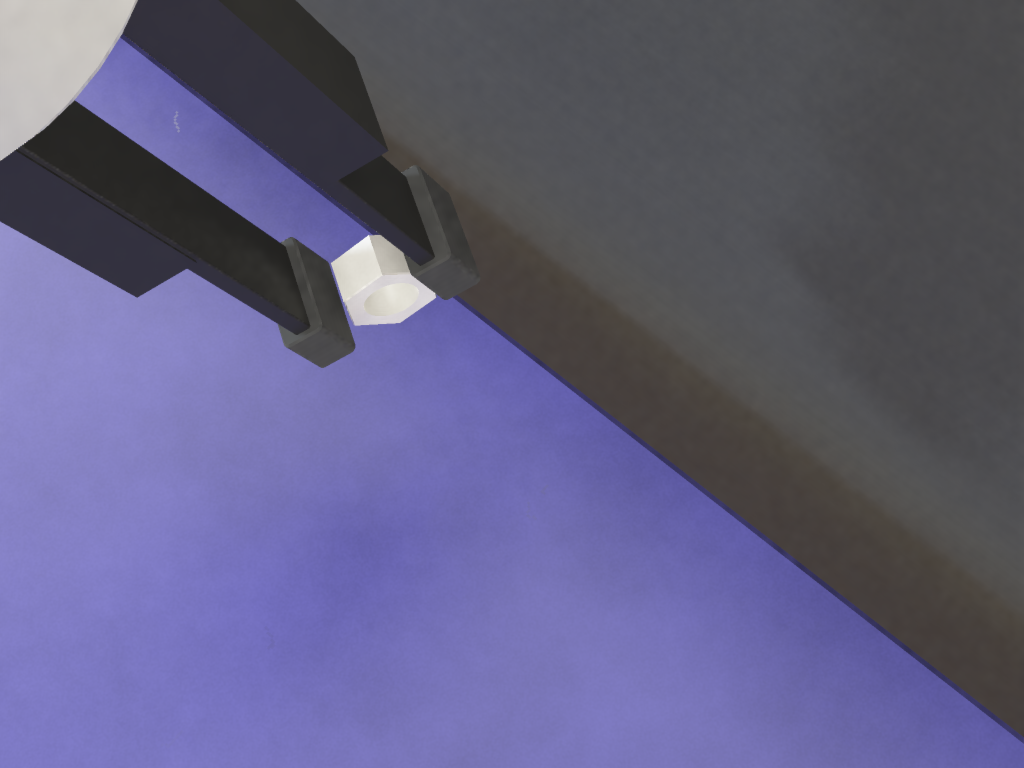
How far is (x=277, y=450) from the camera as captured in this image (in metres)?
0.416

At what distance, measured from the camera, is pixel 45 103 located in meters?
0.207

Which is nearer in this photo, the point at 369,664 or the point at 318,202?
the point at 369,664

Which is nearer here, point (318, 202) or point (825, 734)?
point (825, 734)

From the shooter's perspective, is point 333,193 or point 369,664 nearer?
point 333,193

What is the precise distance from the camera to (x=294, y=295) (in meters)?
0.326

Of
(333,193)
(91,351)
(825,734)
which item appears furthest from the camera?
(91,351)

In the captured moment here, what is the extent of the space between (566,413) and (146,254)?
0.529 feet

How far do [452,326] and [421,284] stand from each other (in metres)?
0.094

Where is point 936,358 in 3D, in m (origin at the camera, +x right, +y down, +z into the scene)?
(0.094, -0.006, 0.348)

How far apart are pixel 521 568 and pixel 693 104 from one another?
0.133 m

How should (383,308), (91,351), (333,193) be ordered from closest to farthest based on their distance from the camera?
(333,193), (383,308), (91,351)

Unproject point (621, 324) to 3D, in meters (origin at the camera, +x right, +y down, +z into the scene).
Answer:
(0.032, -0.018, 0.462)

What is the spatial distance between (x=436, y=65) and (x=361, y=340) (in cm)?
7.6

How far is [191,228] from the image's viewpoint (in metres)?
0.294

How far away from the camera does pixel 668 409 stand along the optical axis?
19.25 inches

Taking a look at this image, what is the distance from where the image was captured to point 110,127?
0.283 metres

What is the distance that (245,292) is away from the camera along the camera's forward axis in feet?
1.005

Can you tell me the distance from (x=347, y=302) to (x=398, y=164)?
0.164 meters

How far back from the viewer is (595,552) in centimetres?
40.7

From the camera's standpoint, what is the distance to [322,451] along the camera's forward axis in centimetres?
41.6

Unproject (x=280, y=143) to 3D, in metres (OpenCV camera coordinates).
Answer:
(-0.040, -0.041, 0.269)

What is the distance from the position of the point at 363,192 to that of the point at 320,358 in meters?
0.052
